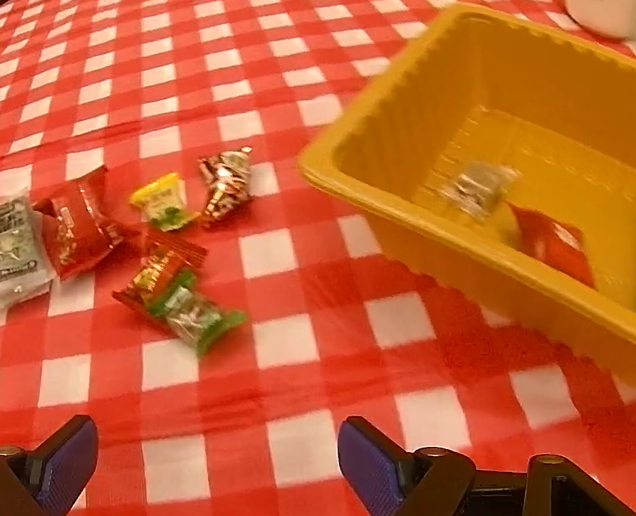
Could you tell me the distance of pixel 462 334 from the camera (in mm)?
248

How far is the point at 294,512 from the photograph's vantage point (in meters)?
0.200

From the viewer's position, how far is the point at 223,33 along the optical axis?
456 mm

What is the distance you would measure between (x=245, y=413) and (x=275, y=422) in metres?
0.015

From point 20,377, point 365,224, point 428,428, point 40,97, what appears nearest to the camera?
point 428,428

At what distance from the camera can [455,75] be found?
32.7 centimetres

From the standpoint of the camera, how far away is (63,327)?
26.2 centimetres

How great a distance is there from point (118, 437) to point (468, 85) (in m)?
0.307

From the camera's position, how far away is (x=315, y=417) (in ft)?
0.730

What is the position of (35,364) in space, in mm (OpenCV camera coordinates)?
(-147, 55, 247)

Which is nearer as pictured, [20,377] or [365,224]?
[20,377]

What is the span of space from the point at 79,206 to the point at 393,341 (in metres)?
0.184

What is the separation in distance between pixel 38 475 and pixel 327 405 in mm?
155

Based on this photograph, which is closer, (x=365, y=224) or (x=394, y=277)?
(x=394, y=277)

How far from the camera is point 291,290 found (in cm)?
27.1

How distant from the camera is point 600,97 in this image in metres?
0.309

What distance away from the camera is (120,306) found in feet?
0.884

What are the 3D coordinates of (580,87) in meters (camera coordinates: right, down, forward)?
(0.178, -0.113, 0.313)

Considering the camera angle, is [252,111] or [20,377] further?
[252,111]

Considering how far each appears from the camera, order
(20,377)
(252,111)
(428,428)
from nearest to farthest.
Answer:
(428,428) < (20,377) < (252,111)

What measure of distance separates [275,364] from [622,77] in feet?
0.923

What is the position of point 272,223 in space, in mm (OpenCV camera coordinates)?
(-25, -20, 300)

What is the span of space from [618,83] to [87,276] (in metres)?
0.354
